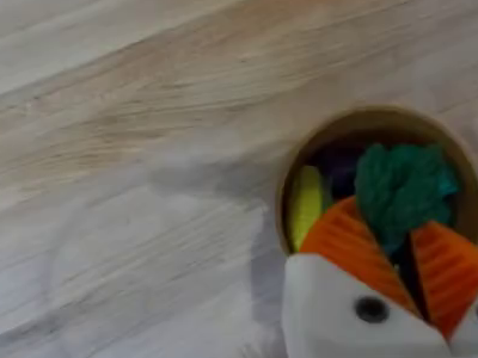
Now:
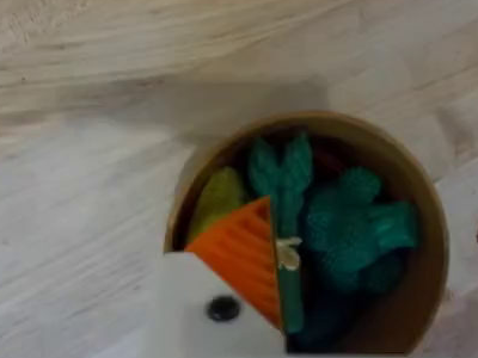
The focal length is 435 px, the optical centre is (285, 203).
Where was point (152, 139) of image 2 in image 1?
[236, 148]
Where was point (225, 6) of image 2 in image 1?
[291, 54]
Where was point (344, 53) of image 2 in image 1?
[381, 85]
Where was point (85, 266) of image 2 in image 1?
[184, 242]
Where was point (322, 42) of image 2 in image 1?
[363, 77]
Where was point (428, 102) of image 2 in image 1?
[451, 121]
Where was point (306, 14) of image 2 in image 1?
[351, 58]
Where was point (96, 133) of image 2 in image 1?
[197, 144]
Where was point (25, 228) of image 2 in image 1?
[144, 212]
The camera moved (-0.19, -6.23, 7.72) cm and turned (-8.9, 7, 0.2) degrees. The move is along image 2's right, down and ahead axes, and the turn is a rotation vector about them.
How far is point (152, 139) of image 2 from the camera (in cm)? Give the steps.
Match in image 1: (236, 148)
Lens distortion: small
Corrected for the turn = (236, 148) rotated by (8.9, -7, -0.2) degrees = (178, 76)
Disparity in y = 76 - 139 = -63 px
Pixels from centre = 76 - 203 = -127 px
Depth = (focal length · move down - pixels from centre · move ahead) / disparity = (435 · (-6.23) - (-127) · 7.72) / (-63) = (-2710.05 - (-980.44)) / (-63) = -1729.61 / (-63) = 27.5 cm
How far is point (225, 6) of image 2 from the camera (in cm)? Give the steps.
Match in image 1: (291, 54)
Lens distortion: small
Corrected for the turn = (291, 54) rotated by (8.9, -7, -0.2) degrees = (235, -28)
Disparity in y = -28 - 6 = -34 px
Pixels from centre = -28 - 203 = -231 px
Depth = (focal length · move down - pixels from centre · move ahead) / disparity = (435 · (-6.23) - (-231) · 7.72) / (-34) = (-2710.05 - (-1783.32)) / (-34) = -926.73 / (-34) = 27.3 cm
